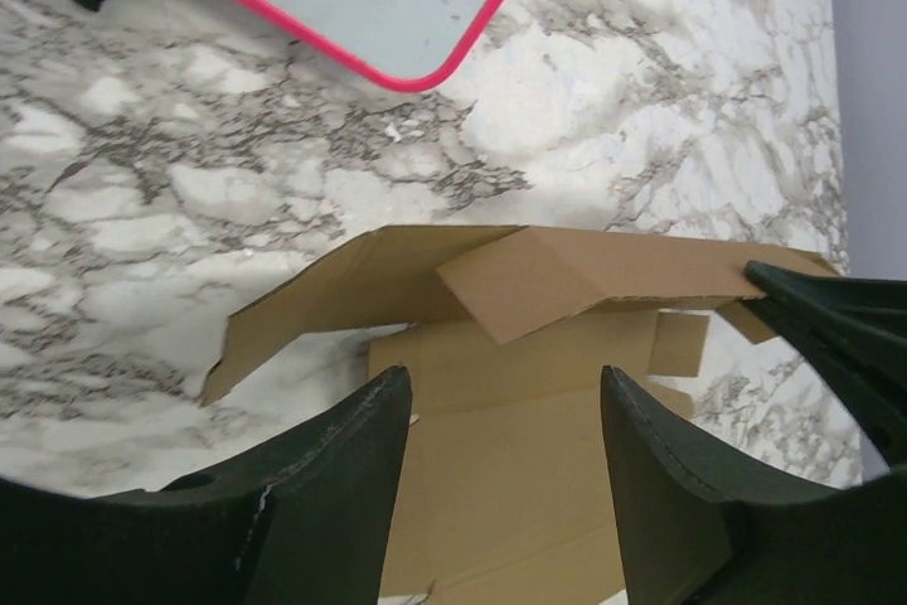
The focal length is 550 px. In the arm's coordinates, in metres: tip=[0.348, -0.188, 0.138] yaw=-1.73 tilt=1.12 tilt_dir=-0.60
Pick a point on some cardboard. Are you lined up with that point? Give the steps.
Cardboard: pixel (530, 303)
Where the gripper would land if lowered vertically: (324, 369)
Offset right in the picture ≈ 0.017 m
Offset up in the picture ≈ 0.022 m
Picture right, in the arm's axes = (cos(yaw), sin(yaw)) = (cos(-1.73), sin(-1.73)) = (-0.159, -0.987)
Picture up, in the arm's axes = (-sin(yaw), cos(yaw)) = (0.987, -0.159)
Move = offset right × picture right + offset up × picture up = 0.017 × (-0.159, -0.987) + 0.022 × (0.987, -0.159) = (0.019, -0.020) m
Goal = tip + move = (0.348, -0.188) + (0.019, -0.020) = (0.367, -0.208) m
Length of the move = √(0.019² + (-0.020)²) = 0.028 m
Lined up (within 0.02 m)? 0.028 ≥ 0.02, so no
